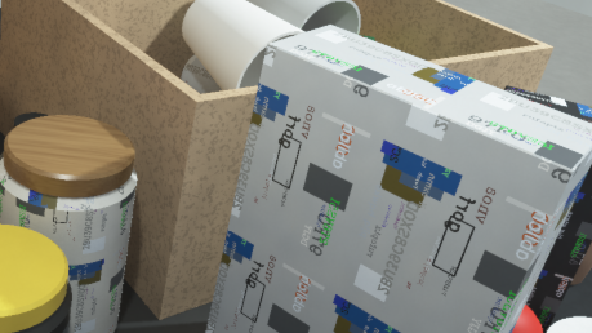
depth check: the box near 384,242 vs point 143,167, which is farther

point 143,167

i need the depth for point 413,309
Give it in inches. Number only.

14.8

How much extra depth does point 53,72 have over point 292,251? Give it in inches. Number only.

6.1

